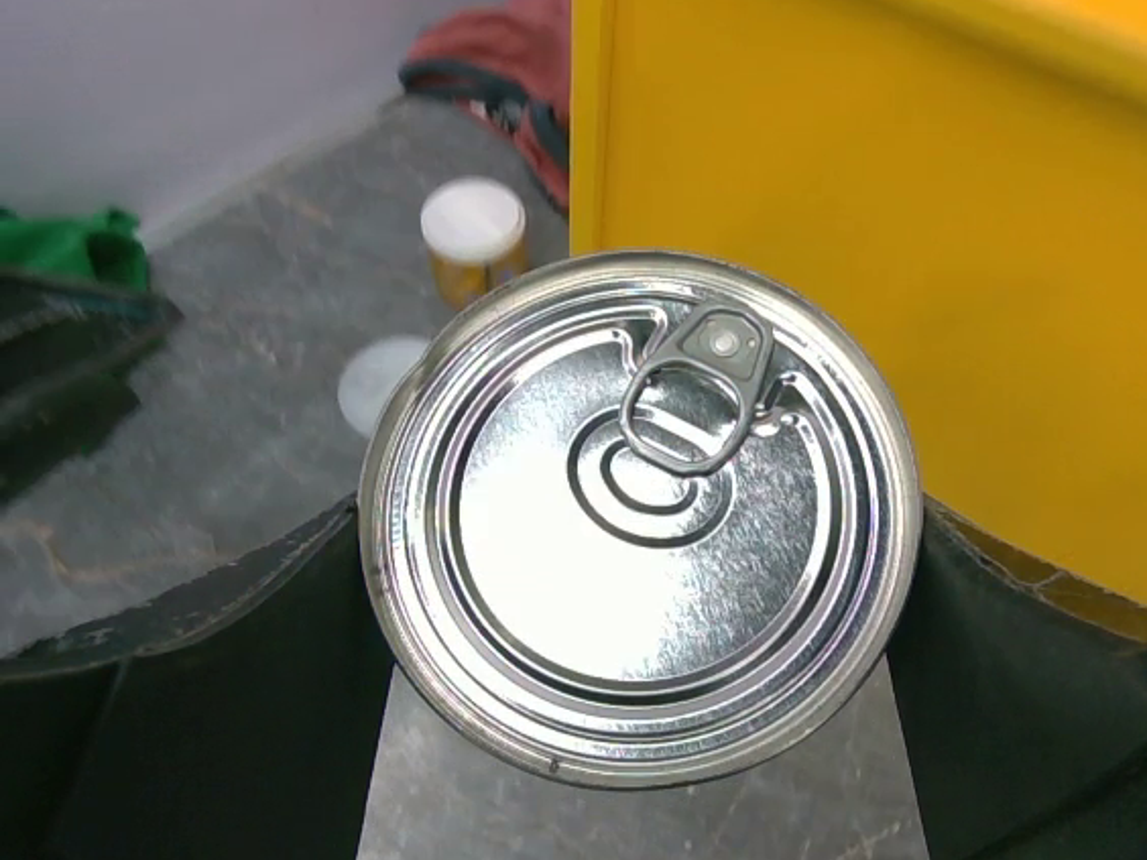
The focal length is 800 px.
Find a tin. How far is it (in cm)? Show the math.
Position in the image: (643, 499)
Opposite edges: (363, 519), (920, 519)
Apparent span = 920 - 363 = 557 px
Real span ≈ 8.4 cm
Distance = focal length · real span / apparent span = 800 · 8.4 / 557 = 12.1 cm
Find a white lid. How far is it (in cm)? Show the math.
Position in the image: (472, 216)
Opposite edges: (421, 220), (523, 220)
Apparent span = 523 - 421 = 102 px
Real span ≈ 6.5 cm
Distance = focal length · real span / apparent span = 800 · 6.5 / 102 = 51.0 cm
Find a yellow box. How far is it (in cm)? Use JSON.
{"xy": [1009, 139], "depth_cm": 23.8}
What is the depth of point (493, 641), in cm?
11.1
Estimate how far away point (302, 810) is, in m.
0.097
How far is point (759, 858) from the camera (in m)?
0.405
